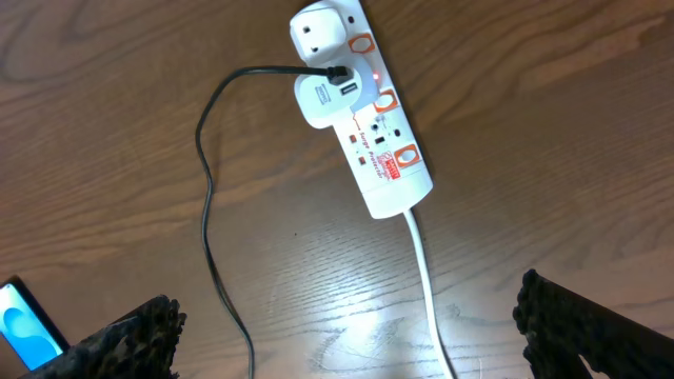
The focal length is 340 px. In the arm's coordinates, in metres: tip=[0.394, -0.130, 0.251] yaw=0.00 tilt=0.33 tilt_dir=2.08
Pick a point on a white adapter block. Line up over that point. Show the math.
White adapter block: at (352, 104)
Going straight down, the gripper lands at: (376, 191)
Gap right in the picture ≈ -0.020 m
Gap up in the picture ≈ 0.077 m
Picture right, in the arm's axes = (cos(yaw), sin(yaw)) = (cos(0.00), sin(0.00)) = (1.000, 0.000)
Picture up, in the arm's axes = (-sin(yaw), cos(yaw)) = (0.000, 1.000)
Move = gap right × picture right + gap up × picture up = -0.020 × (1.000, 0.000) + 0.077 × (0.000, 1.000) = (-0.020, 0.077) m
Goal = tip + move = (0.394, -0.130) + (-0.020, 0.077) = (0.374, -0.053) m
Distance to move = √((-0.020)² + 0.077²) = 0.080 m
Lined up already (within 0.02 m)? 0.080 ≥ 0.02, so no
